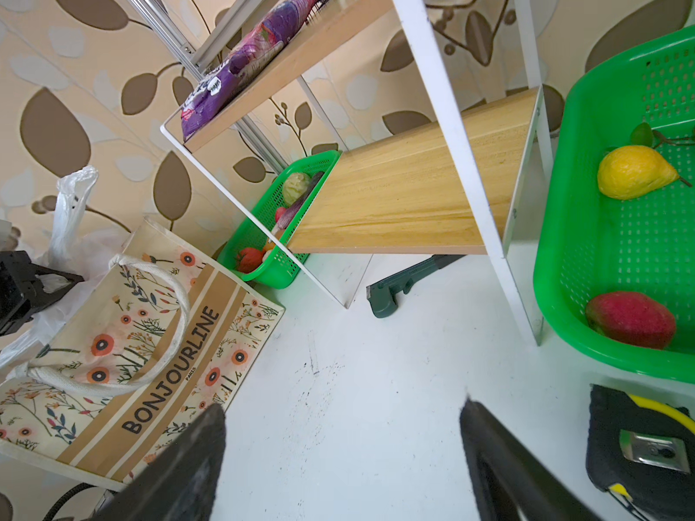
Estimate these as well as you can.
**What is the projected distance from the fingertips to the green basket at (665, 245) along the approach direction in centimetres? Just the number.**
19.9

**How much should the claw move across and up or down to aim at the tape measure in centimetres? Just the number. Use signs: + is right and up.**
(+21.3, -12.1)

**Gripper-to-yellow pear alignment offset, please. Give it in centimetres. Just the number. Use signs: + is right and up.**
(+31.1, +2.2)

**How far ahead along the tool axis is the tape measure from the TCP in centimetres? Just the number.**
5.5

